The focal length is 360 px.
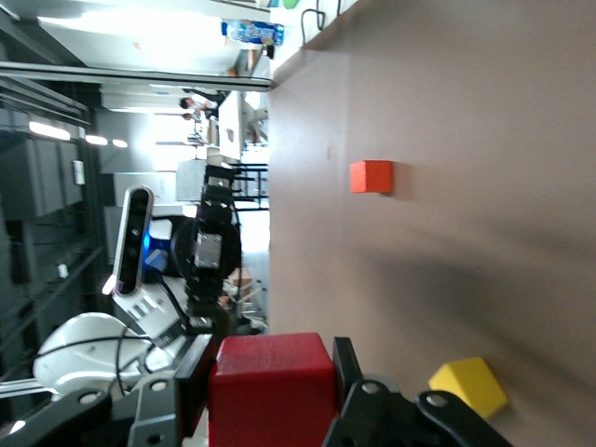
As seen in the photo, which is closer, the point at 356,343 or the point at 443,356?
the point at 443,356

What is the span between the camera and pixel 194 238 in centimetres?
40.1

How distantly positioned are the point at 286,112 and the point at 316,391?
1125 millimetres

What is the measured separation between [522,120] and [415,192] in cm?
18.7

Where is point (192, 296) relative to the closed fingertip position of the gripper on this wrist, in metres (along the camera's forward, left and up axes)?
(0.226, 0.106, -0.018)

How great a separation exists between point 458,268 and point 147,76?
123.5 centimetres

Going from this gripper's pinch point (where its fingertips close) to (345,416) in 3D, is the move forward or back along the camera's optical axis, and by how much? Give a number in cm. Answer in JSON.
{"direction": "back", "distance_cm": 6.5}

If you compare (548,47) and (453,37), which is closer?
(548,47)

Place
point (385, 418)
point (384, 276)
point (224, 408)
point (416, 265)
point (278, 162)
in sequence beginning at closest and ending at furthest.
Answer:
1. point (385, 418)
2. point (224, 408)
3. point (416, 265)
4. point (384, 276)
5. point (278, 162)

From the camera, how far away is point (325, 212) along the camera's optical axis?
2.839 feet

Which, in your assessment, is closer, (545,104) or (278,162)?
(545,104)

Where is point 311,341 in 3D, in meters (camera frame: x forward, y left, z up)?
(0.162, -0.005, -0.052)

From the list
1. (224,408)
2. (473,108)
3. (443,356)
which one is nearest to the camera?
(224,408)

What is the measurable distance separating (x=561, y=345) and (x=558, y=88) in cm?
22.4

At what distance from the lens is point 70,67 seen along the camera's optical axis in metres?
1.204

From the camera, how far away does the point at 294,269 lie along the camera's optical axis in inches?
45.58

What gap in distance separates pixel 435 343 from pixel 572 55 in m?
0.355

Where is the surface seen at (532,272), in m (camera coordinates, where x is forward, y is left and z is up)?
(0.338, -0.220, -0.045)

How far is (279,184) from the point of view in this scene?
129.9 cm

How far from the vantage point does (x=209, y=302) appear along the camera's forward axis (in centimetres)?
38.8

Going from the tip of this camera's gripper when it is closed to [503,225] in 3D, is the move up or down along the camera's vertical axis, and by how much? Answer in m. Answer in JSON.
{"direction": "up", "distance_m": 0.059}

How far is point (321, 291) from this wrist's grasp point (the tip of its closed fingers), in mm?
763

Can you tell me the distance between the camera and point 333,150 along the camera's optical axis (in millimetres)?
805

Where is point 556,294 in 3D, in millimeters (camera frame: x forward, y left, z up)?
(316, -227, -62)

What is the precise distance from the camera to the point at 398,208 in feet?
1.838

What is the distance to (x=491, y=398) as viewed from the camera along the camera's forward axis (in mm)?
367

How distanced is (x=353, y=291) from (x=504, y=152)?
0.435 m
